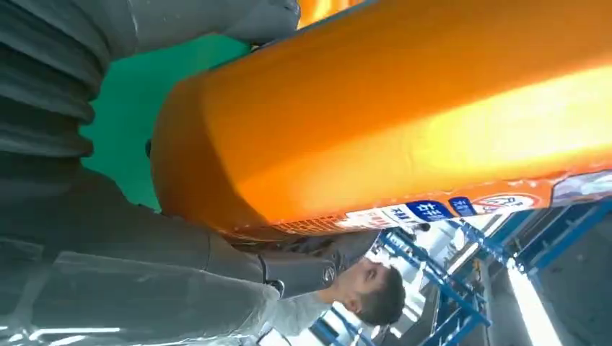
### Along the viewing direction, how far away is the surface at (137, 111), in meters?
about 0.273 metres

### Give an estimate of the distance between the surface at (173, 73) and the surface at (137, 111). Answer in meters.
about 0.046 metres

### Tell me how far into the scene the surface at (173, 73) sits, measured from the camera. Answer in meters.
about 0.278 metres

